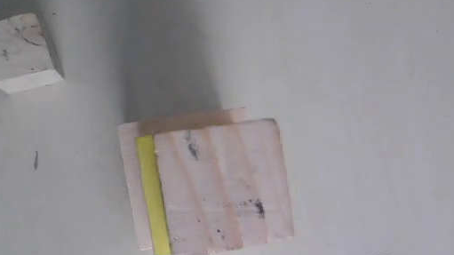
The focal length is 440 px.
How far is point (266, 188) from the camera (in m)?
0.182
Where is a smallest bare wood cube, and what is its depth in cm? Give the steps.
Location: (18, 51)
Edge pixels: (8, 18), (27, 89)
Span in pixels = sqrt((27 - 8)^2 + (89 - 18)^2) = 73 px
Real span ≈ 5.2 cm
Distance = focal length * real span / span in pixels = 440 * 5.2 / 73 = 31.3 cm
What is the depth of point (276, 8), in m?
0.393
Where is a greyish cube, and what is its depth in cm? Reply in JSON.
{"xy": [223, 187], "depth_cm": 17.8}
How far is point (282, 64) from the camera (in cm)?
39.2
